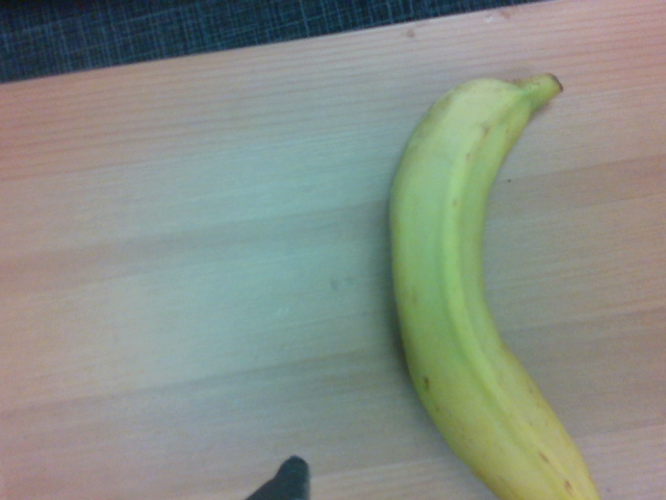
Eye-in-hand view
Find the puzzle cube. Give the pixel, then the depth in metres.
This photo doesn't show any puzzle cube.
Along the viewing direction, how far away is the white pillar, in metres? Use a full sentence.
There isn't a white pillar in this view.
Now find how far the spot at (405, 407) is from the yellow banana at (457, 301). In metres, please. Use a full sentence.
distance from the yellow banana at (457, 301) to the spot at (405, 407) is roughly 0.056 m
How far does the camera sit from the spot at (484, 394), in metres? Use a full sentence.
The estimated depth of the spot at (484, 394) from the camera is 0.210 m.
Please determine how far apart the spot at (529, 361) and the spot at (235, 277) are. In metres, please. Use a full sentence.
The vector from the spot at (529, 361) to the spot at (235, 277) has a length of 0.118 m.
